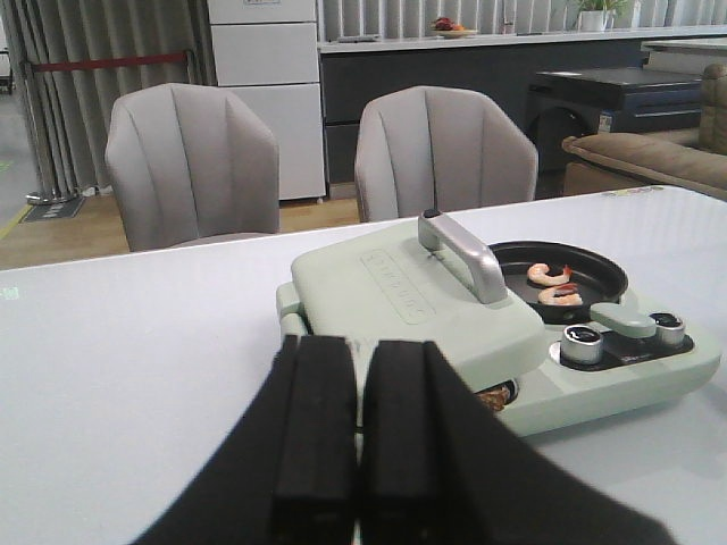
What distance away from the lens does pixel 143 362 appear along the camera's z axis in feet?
1.955

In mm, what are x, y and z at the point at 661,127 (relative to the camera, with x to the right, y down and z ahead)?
(1085, -437, 2052)

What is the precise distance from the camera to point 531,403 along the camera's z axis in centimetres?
42.7

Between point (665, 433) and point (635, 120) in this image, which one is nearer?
point (665, 433)

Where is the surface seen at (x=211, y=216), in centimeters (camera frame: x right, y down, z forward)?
(-48.2, -9.8, 176.1)

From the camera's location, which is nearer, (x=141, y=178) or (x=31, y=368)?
(x=31, y=368)

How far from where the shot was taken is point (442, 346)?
0.408 m

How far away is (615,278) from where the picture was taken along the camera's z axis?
23.02 inches

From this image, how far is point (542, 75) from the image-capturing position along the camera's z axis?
95.10 inches

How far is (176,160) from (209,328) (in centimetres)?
114.0

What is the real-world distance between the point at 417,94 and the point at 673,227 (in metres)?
0.770

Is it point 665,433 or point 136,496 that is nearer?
point 136,496

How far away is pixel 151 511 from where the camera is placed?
415mm

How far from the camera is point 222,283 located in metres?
0.771

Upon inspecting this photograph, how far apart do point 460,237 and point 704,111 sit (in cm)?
178.6

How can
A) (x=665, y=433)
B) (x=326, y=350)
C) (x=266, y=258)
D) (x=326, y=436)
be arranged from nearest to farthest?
1. (x=326, y=436)
2. (x=326, y=350)
3. (x=665, y=433)
4. (x=266, y=258)

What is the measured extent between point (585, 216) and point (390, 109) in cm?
63.7

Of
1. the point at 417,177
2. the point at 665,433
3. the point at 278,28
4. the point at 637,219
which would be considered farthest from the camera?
the point at 278,28

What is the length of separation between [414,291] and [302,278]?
0.404 ft

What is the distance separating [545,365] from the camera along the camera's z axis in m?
0.468

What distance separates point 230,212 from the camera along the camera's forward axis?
1771 millimetres

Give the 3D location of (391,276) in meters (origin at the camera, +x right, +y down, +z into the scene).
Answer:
(0.025, 0.027, 0.513)

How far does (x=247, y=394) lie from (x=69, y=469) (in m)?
0.156
